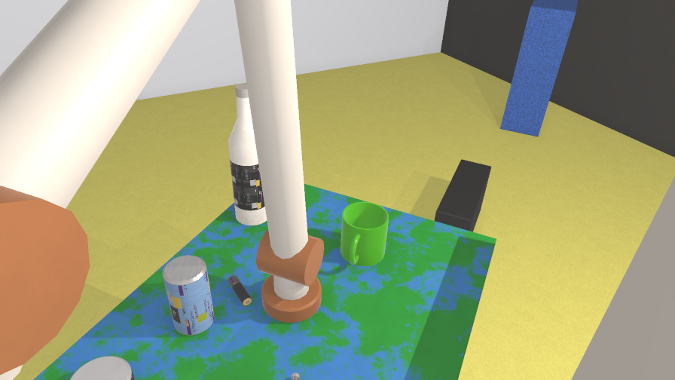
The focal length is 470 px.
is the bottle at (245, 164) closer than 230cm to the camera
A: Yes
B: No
A
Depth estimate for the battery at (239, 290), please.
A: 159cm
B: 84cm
B
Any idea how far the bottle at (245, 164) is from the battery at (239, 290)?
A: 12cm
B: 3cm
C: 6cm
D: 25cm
D
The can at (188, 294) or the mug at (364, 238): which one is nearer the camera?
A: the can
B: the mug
A
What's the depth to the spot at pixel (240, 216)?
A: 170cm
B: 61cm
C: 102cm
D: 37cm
C
